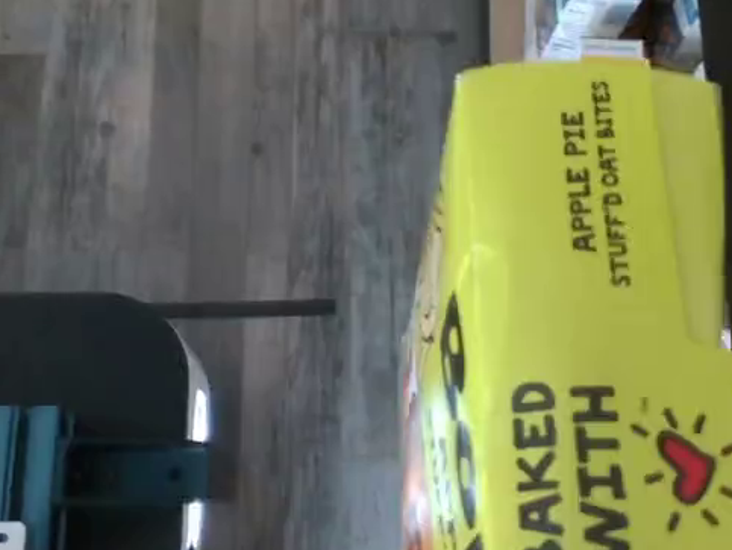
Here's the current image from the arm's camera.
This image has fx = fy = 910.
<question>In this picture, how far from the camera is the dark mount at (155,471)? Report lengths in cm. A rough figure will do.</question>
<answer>62 cm</answer>
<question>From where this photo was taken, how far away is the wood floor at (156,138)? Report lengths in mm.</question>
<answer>1082 mm</answer>
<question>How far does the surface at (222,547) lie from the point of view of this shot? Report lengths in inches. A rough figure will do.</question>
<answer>37 in</answer>
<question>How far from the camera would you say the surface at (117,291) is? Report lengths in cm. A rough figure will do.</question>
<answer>103 cm</answer>
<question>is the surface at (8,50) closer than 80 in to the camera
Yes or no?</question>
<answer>yes</answer>
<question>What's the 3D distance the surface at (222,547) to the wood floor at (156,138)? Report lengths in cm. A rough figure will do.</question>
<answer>47 cm</answer>
